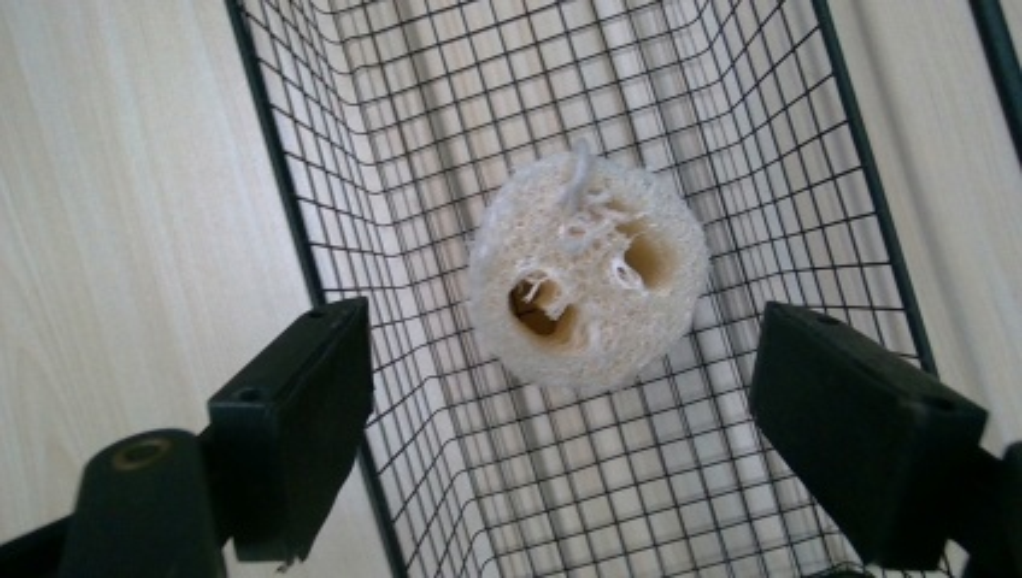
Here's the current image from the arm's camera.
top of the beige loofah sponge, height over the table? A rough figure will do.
89 millimeters

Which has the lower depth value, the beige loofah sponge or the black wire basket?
the beige loofah sponge

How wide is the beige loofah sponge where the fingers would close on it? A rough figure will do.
59 millimeters

